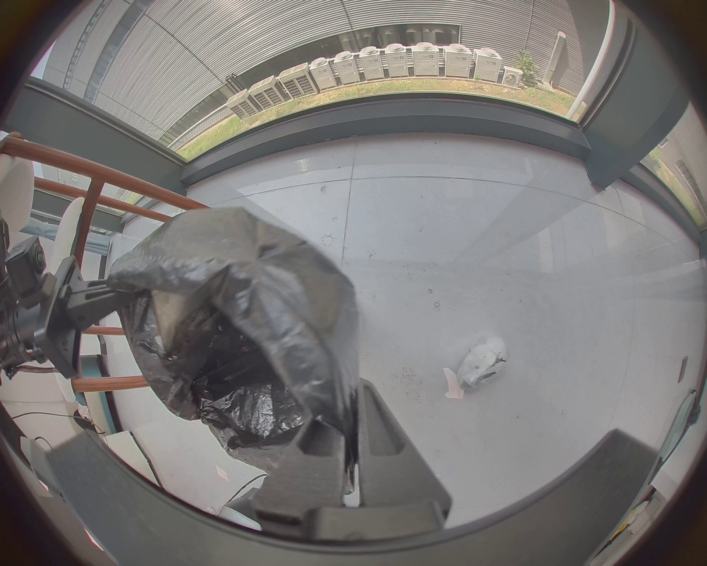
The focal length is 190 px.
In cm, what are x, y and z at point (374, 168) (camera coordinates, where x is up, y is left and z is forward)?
(27.0, -5.0, 40.5)

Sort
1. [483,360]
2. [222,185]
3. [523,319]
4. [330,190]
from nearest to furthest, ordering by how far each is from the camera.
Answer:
[483,360]
[523,319]
[330,190]
[222,185]

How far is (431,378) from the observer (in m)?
0.33

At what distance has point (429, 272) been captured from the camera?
13.90 inches

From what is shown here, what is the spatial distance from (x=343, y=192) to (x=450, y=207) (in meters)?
0.24

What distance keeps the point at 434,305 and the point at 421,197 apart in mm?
225

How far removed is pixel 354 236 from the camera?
15.80 inches

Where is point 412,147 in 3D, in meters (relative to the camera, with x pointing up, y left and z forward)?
(0.322, -0.142, 0.384)

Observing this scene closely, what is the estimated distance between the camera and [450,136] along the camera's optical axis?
0.36 metres

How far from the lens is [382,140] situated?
0.41 meters

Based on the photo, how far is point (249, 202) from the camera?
50.2 cm

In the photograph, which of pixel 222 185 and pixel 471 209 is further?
pixel 222 185

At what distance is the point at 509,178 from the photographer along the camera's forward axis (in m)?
0.32

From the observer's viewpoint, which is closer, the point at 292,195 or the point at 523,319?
the point at 523,319

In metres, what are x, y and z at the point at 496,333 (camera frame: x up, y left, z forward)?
(-0.095, -0.274, 0.306)

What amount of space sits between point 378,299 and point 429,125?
422mm

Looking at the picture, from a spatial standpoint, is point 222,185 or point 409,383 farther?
point 222,185

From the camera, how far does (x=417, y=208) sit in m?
0.37

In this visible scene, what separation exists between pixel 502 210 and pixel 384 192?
0.846 ft

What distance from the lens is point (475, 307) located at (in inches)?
12.70

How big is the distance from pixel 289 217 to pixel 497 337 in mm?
534

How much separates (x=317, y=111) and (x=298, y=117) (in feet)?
0.19

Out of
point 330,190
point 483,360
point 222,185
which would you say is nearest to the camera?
point 483,360
